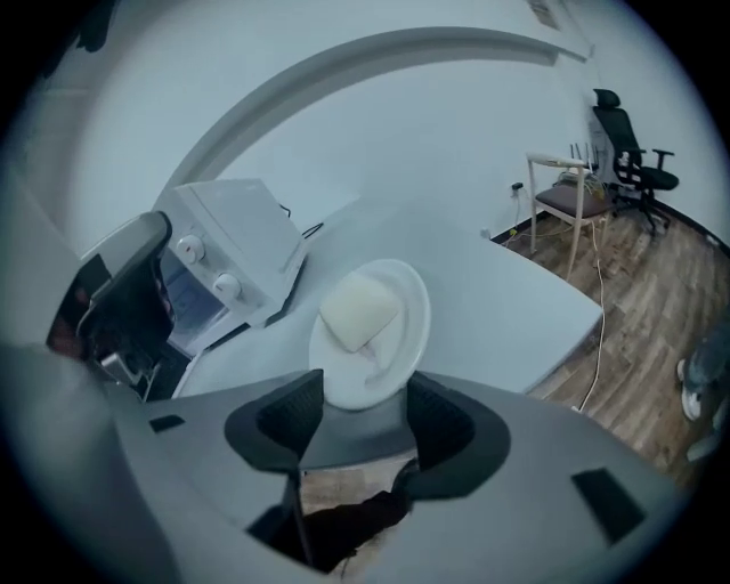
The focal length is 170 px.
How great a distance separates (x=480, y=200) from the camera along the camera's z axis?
34.49 inches

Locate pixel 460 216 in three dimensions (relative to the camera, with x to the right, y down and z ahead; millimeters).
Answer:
(590, -449, 928)

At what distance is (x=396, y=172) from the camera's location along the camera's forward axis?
767 mm

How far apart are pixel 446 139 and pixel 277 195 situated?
92.2cm

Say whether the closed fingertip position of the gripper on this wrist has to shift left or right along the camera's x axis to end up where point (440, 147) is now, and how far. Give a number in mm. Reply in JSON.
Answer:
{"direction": "right", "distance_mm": 407}

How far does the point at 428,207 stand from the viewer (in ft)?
2.90

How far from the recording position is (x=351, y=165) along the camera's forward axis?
72.9cm

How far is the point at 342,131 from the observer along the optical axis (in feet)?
2.07

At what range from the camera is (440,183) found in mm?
810

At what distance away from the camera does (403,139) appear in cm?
67.4

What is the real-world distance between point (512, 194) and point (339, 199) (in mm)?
1147

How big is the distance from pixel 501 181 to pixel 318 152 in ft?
3.58

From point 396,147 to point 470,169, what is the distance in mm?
455

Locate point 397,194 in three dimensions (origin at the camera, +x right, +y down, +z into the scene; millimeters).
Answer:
(176, -500, 831)

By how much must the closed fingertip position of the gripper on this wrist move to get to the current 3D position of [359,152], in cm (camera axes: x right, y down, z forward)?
(-1.3, -70.9, 58.8)

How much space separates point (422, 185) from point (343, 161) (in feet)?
1.40

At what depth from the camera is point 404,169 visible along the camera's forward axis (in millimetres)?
761

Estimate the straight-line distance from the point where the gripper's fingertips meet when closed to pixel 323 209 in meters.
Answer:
0.89

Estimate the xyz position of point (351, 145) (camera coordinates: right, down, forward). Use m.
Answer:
(-0.057, -0.681, 0.672)

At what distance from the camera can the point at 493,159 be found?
0.73 metres

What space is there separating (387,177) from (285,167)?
0.50 metres
